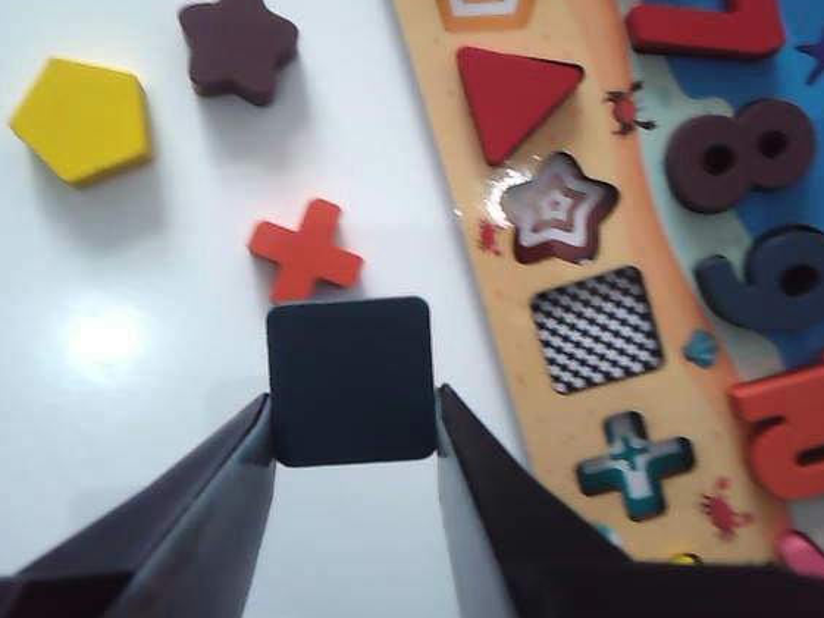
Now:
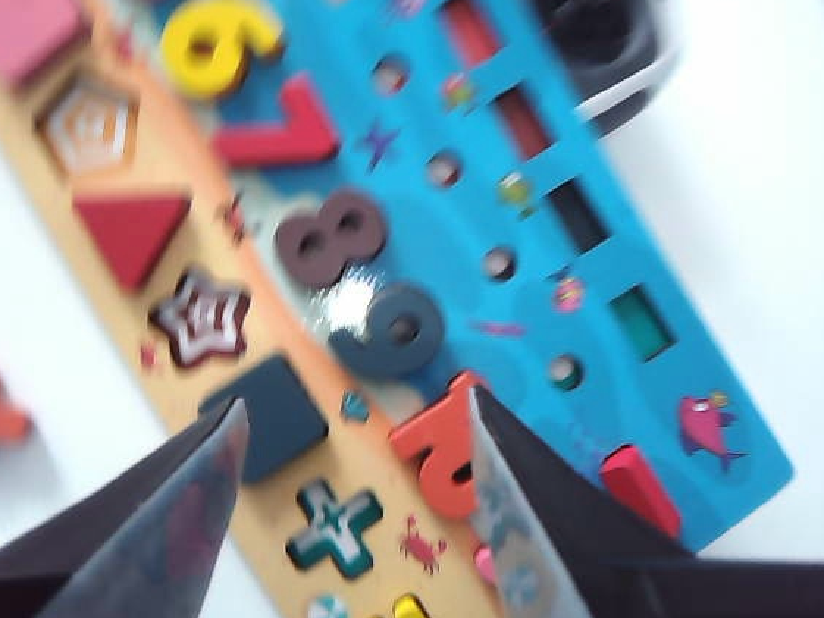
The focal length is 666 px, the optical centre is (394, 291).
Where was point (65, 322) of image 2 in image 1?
[409, 173]
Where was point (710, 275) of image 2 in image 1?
out of view
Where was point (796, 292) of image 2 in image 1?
out of view
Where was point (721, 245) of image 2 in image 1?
out of view
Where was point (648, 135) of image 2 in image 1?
out of view
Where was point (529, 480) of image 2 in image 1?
on the gripper
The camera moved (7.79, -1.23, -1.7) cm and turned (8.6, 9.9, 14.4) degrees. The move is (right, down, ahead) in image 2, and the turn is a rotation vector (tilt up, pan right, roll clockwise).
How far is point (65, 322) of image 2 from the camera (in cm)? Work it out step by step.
Match in image 1: (409, 173)
Lens distortion: small
Corrected for the turn = (409, 173) rotated by (-8.6, -9.9, -14.4) degrees = (277, 287)
Disparity in x = 277 - 65 = 212 px
Pixels from centre = 277 - 394 = -117 px
Depth = (focal length * move right - pixels from centre * move ahead) / disparity = (666 * 7.79 - (-117) * (-1.7)) / 212 = (5188.14 - 198.9) / 212 = 4989.24 / 212 = 23.5 cm
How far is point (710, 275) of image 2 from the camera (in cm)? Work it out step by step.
Match in image 1: out of view, so can't triangulate
Depth by eye ≈ 27.0 cm
